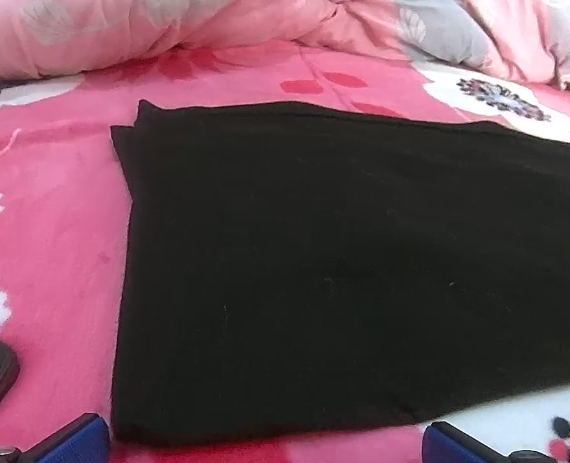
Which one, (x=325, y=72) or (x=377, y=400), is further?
(x=325, y=72)

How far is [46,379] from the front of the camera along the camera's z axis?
5.94 inches

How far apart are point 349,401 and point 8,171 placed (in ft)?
0.786

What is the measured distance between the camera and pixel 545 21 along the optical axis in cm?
59.1

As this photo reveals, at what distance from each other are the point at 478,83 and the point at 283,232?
494mm

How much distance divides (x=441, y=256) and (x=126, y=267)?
0.148 metres

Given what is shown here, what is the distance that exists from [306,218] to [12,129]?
9.23 inches

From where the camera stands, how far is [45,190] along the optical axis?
9.77 inches

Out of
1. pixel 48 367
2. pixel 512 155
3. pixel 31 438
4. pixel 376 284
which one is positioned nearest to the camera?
pixel 31 438

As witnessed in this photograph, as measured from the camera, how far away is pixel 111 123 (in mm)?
331

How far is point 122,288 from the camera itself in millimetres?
187

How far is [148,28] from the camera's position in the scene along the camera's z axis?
0.402 m

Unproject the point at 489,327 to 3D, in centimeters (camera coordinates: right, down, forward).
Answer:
(8.9, 3.9, 19.5)

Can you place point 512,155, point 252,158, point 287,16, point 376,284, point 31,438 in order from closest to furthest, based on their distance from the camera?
point 31,438, point 376,284, point 252,158, point 512,155, point 287,16

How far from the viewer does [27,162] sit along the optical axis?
0.275 m

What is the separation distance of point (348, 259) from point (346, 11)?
0.449 meters

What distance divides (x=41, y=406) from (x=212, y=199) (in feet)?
0.448

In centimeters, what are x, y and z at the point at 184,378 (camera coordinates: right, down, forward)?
(-3.3, 4.8, 15.3)

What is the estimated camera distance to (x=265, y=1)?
45.4cm

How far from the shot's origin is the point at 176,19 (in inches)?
16.22

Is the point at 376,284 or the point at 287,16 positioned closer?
the point at 376,284

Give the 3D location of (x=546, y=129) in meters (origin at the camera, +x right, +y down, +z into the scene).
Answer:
(0.301, -0.130, 0.502)

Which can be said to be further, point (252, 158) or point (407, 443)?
point (252, 158)
